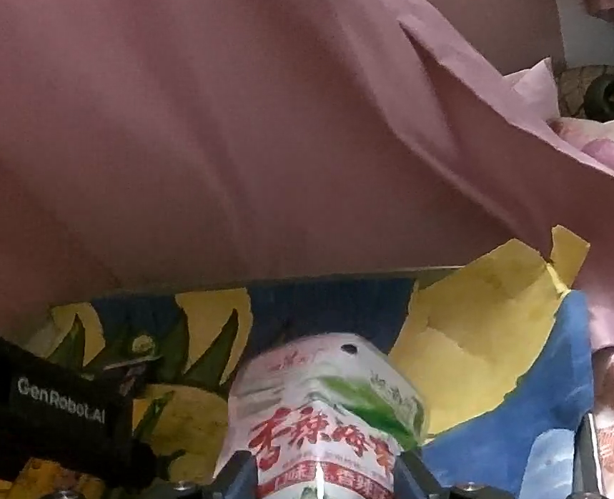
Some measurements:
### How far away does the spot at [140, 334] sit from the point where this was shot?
Approximately 345 millimetres.

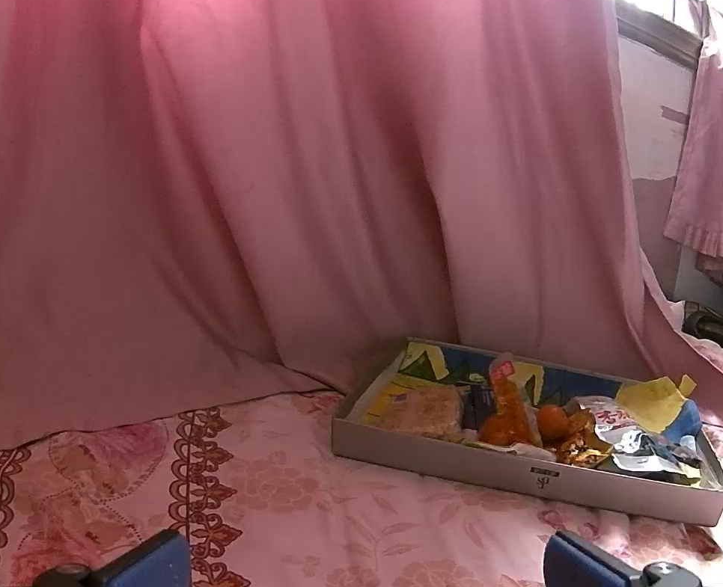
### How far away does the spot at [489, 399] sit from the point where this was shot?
Approximately 591 millimetres.

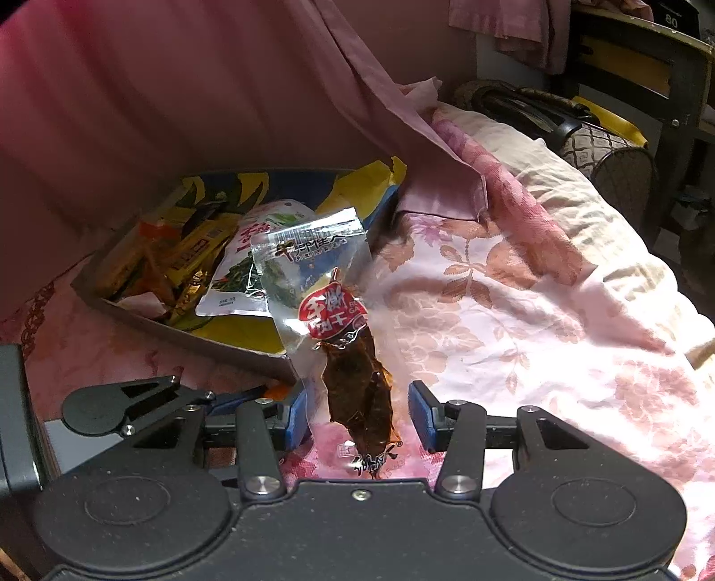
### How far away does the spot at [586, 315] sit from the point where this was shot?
Approximately 220 millimetres.

